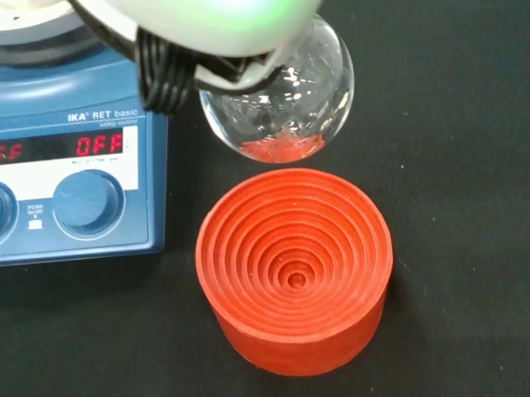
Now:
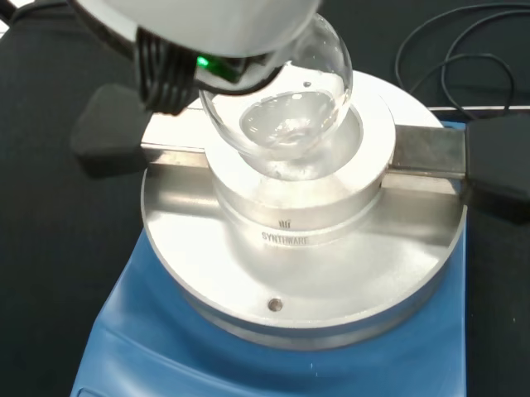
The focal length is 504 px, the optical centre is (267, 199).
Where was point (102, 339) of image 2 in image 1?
out of view
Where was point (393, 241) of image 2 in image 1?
out of view
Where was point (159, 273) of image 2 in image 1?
out of view
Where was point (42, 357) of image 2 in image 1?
out of view
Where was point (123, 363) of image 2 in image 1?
out of view
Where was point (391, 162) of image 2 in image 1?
out of view
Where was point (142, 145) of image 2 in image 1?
out of view
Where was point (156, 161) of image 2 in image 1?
out of view
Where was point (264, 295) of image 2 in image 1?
[10, 17]
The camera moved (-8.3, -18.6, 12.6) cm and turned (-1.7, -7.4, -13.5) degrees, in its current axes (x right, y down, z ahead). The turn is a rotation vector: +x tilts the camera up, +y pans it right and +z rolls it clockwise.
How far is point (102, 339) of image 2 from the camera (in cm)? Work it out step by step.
Match in image 1: out of view, so can't triangulate
Depth: about 22.3 cm
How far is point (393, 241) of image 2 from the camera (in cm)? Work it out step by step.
Match in image 1: out of view, so can't triangulate
Depth: about 20.6 cm
